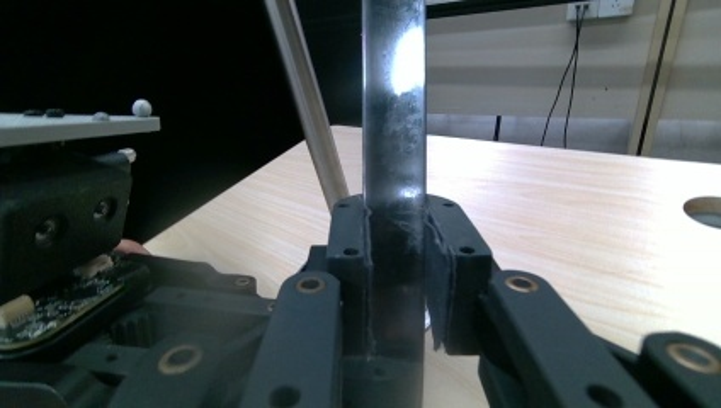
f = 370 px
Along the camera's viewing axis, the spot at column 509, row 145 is forty-nine centimetres out.
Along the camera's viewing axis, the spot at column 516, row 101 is one hundred thirty-nine centimetres out.
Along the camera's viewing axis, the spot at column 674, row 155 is one hundred thirty-one centimetres out.
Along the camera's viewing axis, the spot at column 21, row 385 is eight centimetres out.
